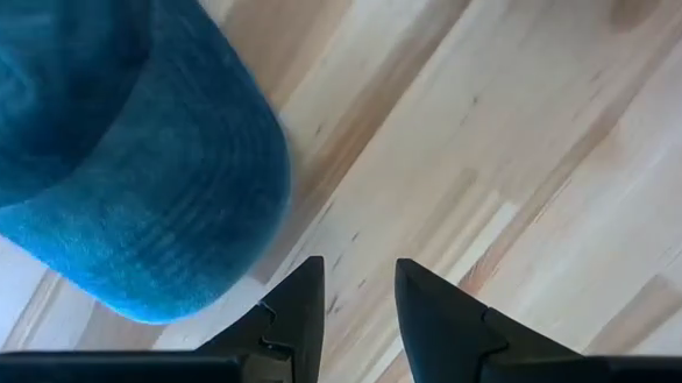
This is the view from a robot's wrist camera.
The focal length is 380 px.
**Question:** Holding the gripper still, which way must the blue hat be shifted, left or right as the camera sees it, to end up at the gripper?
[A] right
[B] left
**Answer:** A

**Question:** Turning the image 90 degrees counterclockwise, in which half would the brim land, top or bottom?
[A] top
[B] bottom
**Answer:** B

